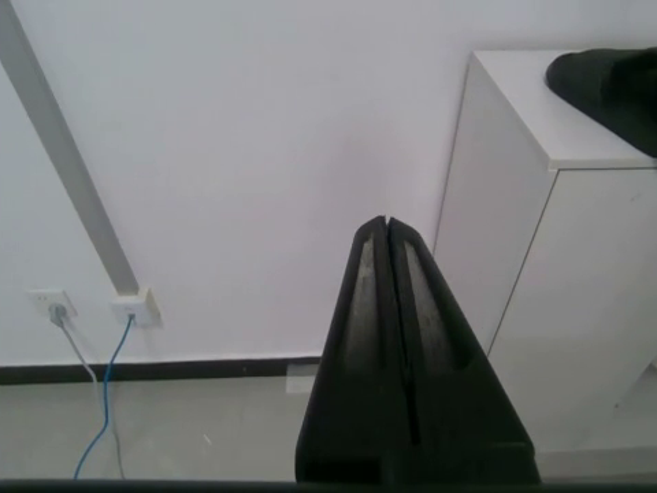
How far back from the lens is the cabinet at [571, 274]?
Around 405 mm.
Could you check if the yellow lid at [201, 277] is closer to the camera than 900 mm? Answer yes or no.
There isn't a yellow lid in this view.
